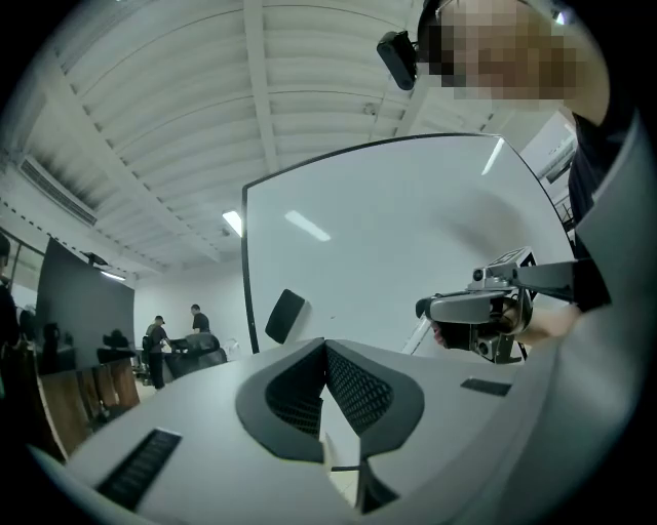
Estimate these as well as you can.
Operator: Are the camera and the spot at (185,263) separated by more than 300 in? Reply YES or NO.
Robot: NO
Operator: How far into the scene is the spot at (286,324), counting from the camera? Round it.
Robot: 30 cm from the camera.
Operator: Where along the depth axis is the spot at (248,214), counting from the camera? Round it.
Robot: Close to 45 cm.
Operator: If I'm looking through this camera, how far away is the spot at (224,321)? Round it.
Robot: Its depth is about 284 cm.
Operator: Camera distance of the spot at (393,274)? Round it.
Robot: The depth is 32 cm.
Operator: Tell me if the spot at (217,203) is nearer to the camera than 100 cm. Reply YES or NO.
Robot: NO
